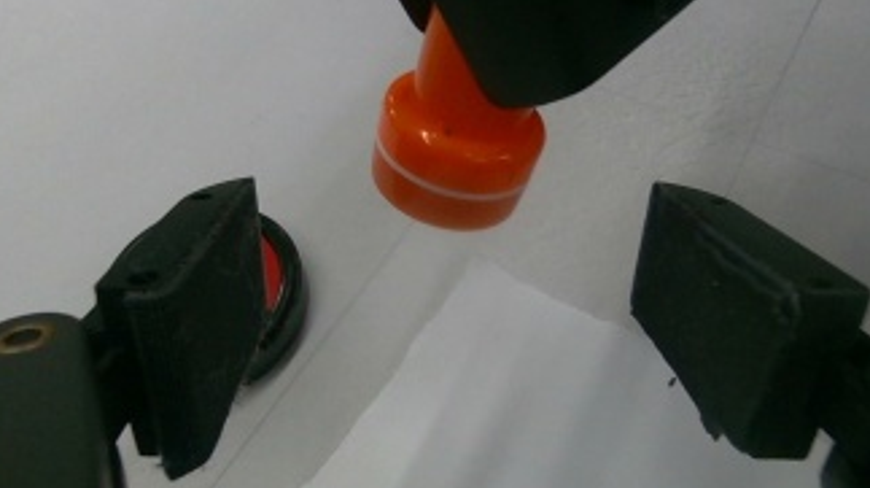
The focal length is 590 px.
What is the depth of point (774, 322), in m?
0.069
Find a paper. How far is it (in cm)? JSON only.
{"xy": [529, 478], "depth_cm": 16.5}
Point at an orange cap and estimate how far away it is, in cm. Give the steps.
Pixel: (456, 149)
Edges: (389, 94), (529, 174)
Span in the image = sqrt((529 - 389)**2 + (174 - 94)**2) = 161 px
Physical span ~ 2.5 cm
Distance = focal length * physical span / span in the image = 590 * 2.5 / 161 = 9.2 cm
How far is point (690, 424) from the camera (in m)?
0.169
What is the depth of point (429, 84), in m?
0.084
